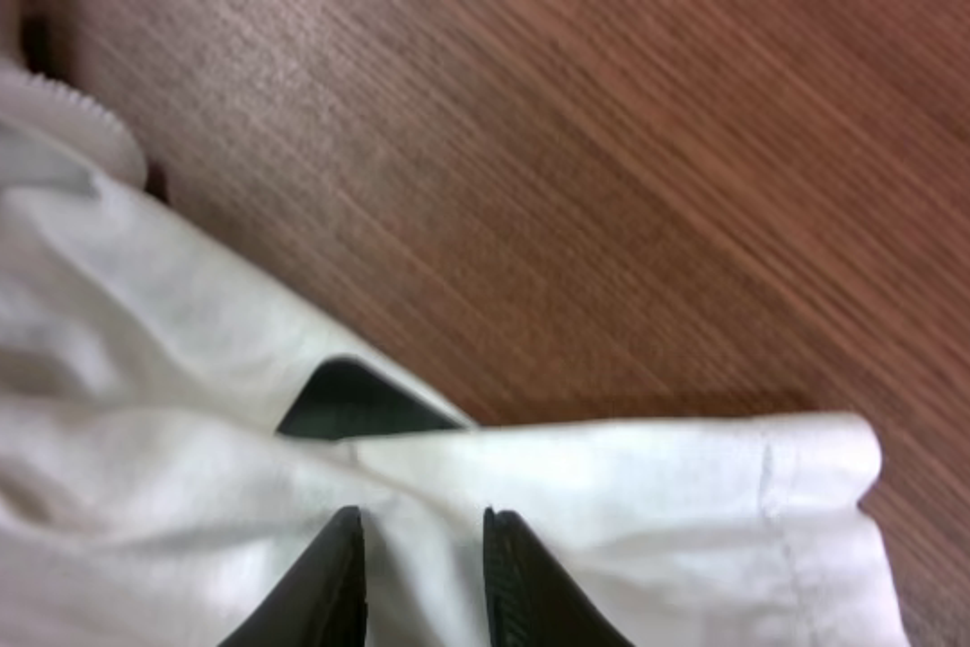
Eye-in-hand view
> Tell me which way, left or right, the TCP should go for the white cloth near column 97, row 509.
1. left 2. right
1. left
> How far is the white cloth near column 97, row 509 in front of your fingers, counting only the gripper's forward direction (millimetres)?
8 mm
